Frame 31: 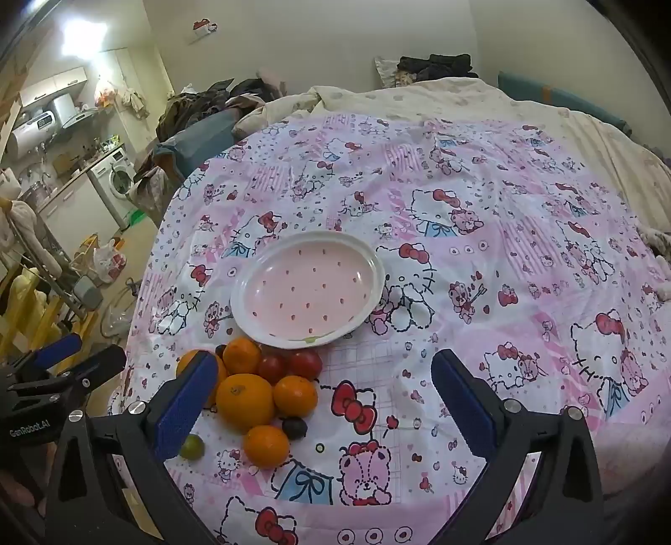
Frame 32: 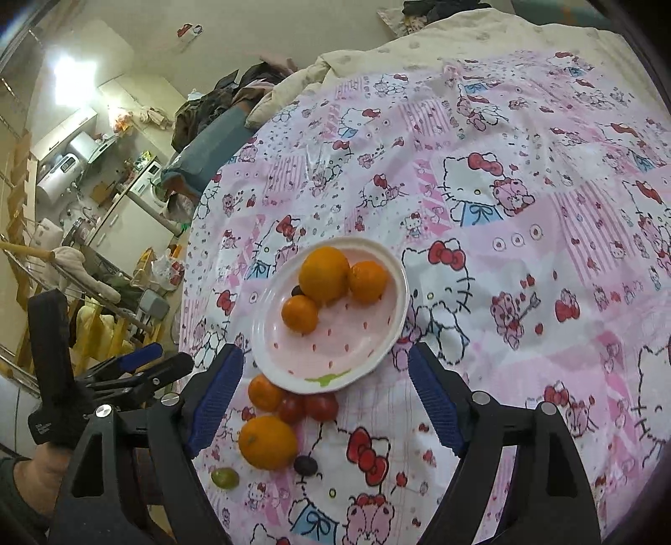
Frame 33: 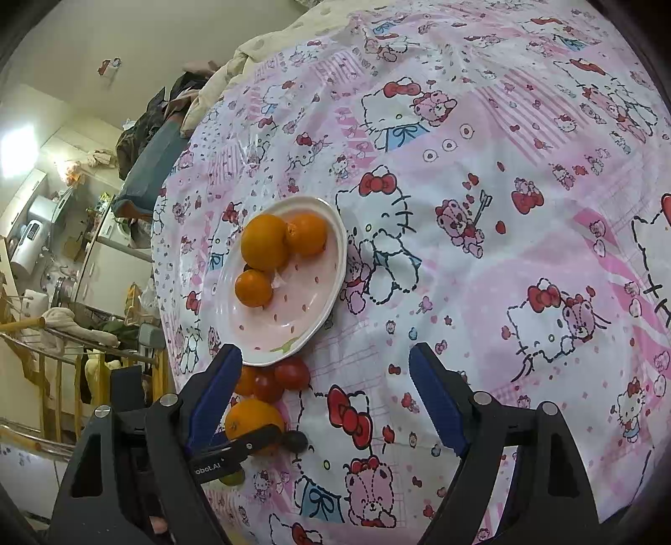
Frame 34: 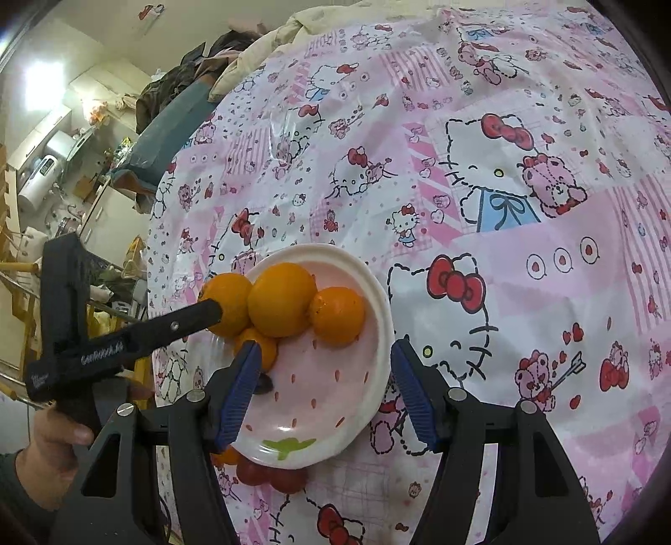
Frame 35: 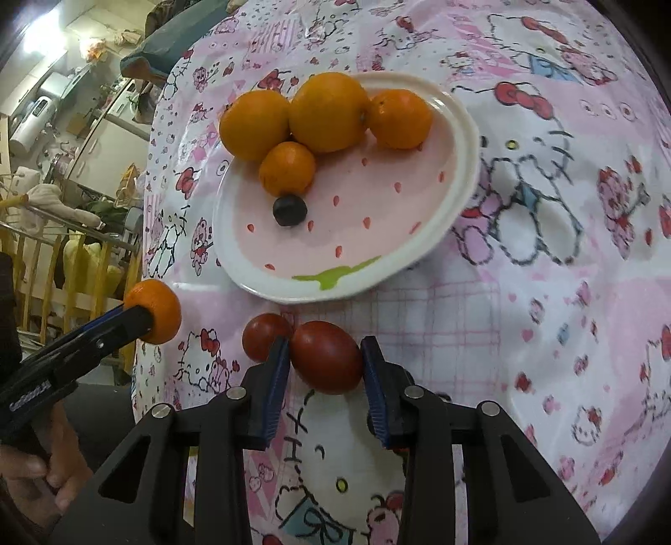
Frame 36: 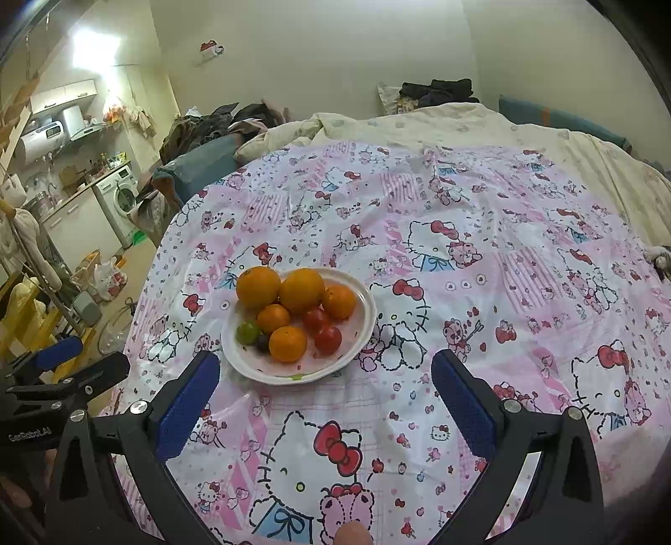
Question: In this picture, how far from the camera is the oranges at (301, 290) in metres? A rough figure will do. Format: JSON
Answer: {"answer_m": 0.32}

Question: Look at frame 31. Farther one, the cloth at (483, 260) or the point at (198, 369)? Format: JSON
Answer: {"answer": "cloth at (483, 260)"}

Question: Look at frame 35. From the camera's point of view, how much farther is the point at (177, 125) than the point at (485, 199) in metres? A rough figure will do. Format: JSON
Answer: {"answer_m": 0.22}

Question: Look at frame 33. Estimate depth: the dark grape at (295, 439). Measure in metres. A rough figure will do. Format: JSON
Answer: {"answer_m": 0.20}

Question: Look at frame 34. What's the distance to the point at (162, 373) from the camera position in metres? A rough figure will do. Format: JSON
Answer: {"answer_m": 0.31}

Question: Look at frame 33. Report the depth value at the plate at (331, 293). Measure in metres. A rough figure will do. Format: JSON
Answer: {"answer_m": 0.22}

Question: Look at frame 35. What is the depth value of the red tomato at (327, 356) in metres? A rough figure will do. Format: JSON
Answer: {"answer_m": 0.11}

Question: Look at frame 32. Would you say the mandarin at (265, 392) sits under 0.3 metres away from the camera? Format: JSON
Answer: {"answer": true}

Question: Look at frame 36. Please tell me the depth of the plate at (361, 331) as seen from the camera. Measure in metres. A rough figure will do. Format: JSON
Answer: {"answer_m": 0.29}

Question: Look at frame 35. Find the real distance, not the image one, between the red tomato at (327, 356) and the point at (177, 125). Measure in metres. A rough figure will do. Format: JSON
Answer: {"answer_m": 0.45}

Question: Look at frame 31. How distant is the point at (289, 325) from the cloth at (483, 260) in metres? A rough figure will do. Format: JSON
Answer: {"answer_m": 0.26}

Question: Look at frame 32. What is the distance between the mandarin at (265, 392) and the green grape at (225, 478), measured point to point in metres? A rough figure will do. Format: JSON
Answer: {"answer_m": 0.12}

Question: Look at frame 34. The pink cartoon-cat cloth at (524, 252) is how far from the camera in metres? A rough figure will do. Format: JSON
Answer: {"answer_m": 0.13}

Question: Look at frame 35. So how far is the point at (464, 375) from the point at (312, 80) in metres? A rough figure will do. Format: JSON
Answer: {"answer_m": 0.20}

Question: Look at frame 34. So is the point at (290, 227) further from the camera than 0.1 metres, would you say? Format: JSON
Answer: {"answer": true}

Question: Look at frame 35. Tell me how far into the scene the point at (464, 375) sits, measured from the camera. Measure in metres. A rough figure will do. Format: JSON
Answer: {"answer_m": 0.10}

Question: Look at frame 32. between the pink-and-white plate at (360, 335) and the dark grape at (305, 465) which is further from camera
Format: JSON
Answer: {"answer": "pink-and-white plate"}

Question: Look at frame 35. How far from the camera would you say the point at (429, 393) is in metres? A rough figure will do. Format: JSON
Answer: {"answer_m": 0.08}

